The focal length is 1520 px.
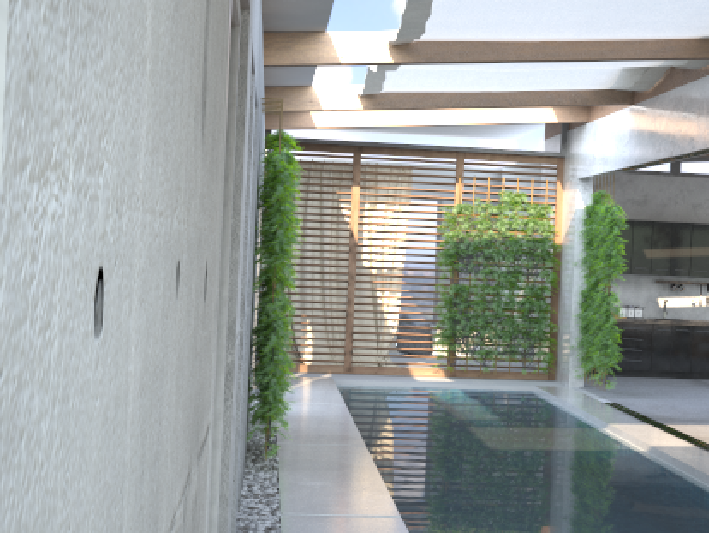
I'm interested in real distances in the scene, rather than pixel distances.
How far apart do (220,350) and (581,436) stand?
9691 mm

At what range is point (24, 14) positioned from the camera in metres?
0.66

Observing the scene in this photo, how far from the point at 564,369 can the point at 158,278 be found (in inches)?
745

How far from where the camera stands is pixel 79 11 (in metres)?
0.83

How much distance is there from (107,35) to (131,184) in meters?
0.23

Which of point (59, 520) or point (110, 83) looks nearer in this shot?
point (59, 520)

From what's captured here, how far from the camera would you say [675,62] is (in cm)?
1393

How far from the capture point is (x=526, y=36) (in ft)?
39.0

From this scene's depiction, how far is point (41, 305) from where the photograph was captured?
0.74 m

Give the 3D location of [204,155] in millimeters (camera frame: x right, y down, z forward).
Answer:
(-234, -175, 2418)

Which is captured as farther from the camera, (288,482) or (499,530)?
(288,482)

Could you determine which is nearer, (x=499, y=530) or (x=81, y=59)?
(x=81, y=59)

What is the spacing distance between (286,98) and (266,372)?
607 cm

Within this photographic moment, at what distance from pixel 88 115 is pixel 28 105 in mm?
217

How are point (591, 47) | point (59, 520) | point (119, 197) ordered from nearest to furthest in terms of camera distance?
point (59, 520), point (119, 197), point (591, 47)

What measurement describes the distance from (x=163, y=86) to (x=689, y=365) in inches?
833

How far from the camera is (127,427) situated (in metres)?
1.25

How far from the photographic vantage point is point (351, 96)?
659 inches

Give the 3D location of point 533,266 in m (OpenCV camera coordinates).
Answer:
(2.43, 0.00, 20.45)

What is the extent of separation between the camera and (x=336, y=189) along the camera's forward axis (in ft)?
69.3

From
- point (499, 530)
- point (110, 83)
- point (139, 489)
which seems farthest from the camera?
point (499, 530)

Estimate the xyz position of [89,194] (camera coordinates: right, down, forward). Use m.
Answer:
(-0.16, -0.04, 0.92)

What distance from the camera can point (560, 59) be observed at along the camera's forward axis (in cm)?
1262
